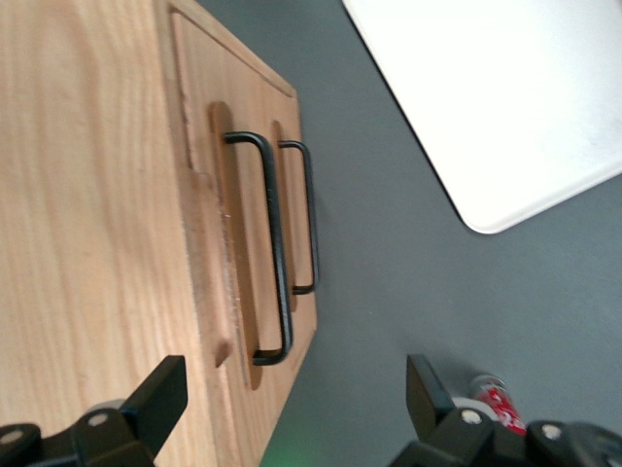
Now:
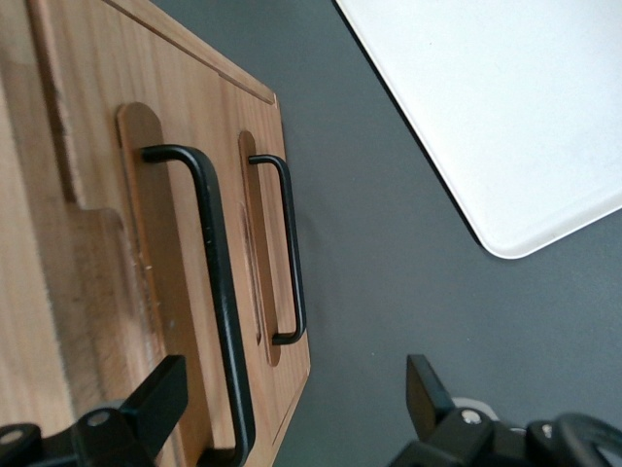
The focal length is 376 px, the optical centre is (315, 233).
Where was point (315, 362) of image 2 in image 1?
[320, 319]
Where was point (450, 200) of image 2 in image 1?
[439, 184]
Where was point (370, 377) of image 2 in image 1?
[367, 332]
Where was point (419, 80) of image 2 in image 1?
[416, 82]
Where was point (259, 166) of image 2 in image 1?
[285, 150]
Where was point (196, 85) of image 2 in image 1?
[248, 86]
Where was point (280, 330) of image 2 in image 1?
[297, 284]
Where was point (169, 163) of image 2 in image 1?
[237, 145]
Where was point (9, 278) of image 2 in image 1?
[157, 213]
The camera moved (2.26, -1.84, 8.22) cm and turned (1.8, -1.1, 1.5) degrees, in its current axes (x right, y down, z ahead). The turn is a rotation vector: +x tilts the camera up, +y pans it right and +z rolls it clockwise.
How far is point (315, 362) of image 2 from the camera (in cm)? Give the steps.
Same point in image 1: (320, 319)
Lens distortion: small
With the camera's turn undone = (320, 319) rotated by (-1.8, 1.1, -1.5) degrees = (330, 331)
Parallax in y = 331 - 362 = -31 px
Pixels from centre = 331 - 233 = 98 px
Depth = (focal length * move down - pixels from centre * move ahead) / parallax = (376 * (-1.84) - 98 * 8.22) / (-31) = (-691.84 - 805.56) / (-31) = -1497.4 / (-31) = 48.3 cm
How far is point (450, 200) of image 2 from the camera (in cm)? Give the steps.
Same point in image 1: (439, 184)
Lens distortion: small
With the camera's turn undone = (439, 184) rotated by (-1.8, 1.1, -1.5) degrees = (445, 192)
Parallax in y = 192 - 200 = -8 px, too small to triangulate
Depth ~ 41.9 cm
